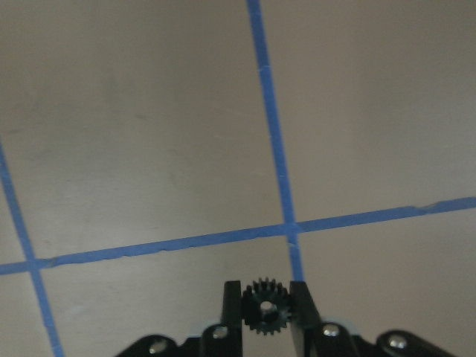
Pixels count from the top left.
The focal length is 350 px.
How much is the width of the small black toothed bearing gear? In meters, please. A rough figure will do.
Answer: Around 0.02 meters.
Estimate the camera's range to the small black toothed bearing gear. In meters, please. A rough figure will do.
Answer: Around 0.14 meters.
